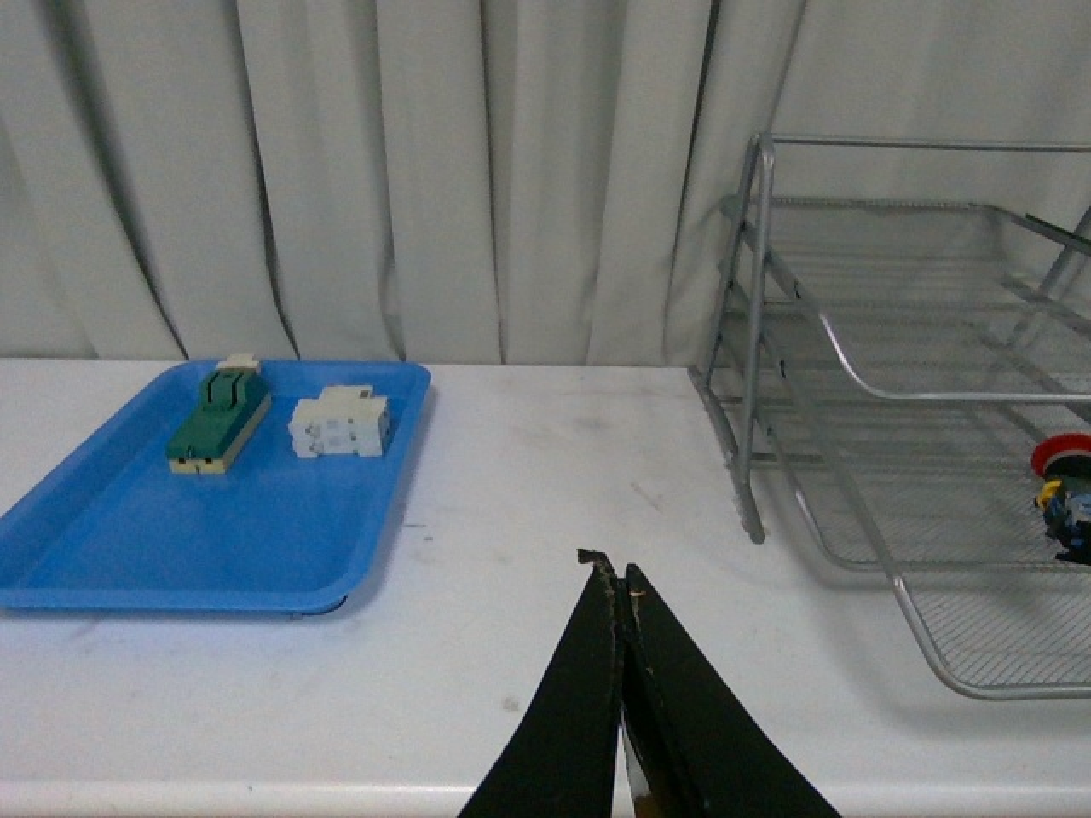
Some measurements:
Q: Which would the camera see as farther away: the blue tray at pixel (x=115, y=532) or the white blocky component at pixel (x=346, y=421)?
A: The white blocky component.
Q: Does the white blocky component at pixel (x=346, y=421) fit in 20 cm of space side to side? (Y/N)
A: Y.
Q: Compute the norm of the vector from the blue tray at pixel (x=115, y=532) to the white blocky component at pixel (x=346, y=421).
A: Approx. 19.1 cm.
